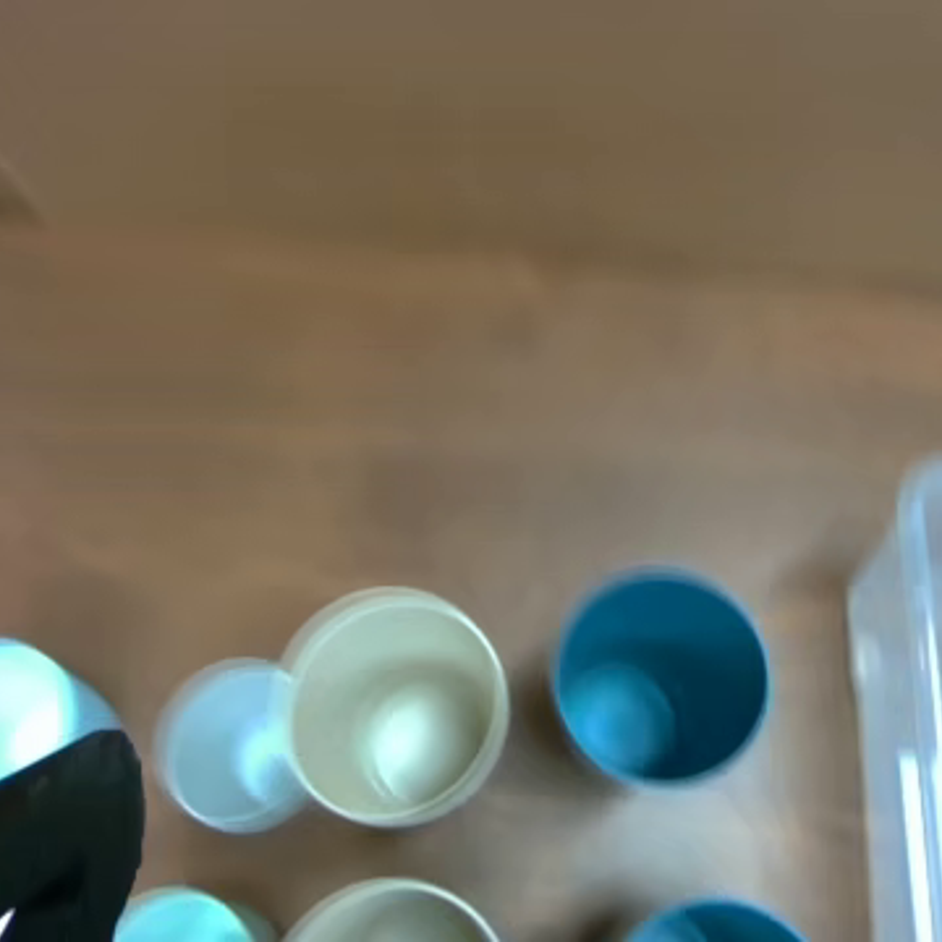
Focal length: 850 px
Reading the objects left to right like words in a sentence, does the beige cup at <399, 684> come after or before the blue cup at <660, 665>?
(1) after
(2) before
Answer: 2
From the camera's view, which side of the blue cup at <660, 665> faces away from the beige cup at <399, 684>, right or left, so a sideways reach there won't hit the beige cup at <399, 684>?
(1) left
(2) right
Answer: 2
